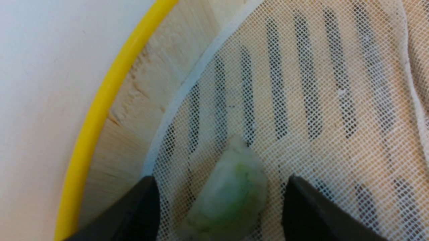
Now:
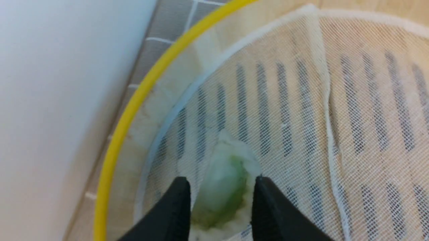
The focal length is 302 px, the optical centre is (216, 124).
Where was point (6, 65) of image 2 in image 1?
out of view
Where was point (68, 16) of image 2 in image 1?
out of view
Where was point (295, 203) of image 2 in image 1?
[372, 209]
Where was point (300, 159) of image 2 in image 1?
[372, 140]
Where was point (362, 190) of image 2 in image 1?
out of view
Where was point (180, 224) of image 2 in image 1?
on the gripper
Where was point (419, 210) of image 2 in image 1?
out of view
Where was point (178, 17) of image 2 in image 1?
out of view
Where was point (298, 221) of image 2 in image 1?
on the gripper
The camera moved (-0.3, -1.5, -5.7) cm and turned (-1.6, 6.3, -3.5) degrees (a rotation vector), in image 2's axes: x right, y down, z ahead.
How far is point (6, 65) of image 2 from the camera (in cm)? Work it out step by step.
In image 1: out of view, so can't triangulate
Depth ~ 15.5 cm
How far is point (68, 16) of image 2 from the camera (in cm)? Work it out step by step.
In image 1: out of view, so can't triangulate
Depth ~ 18.7 cm
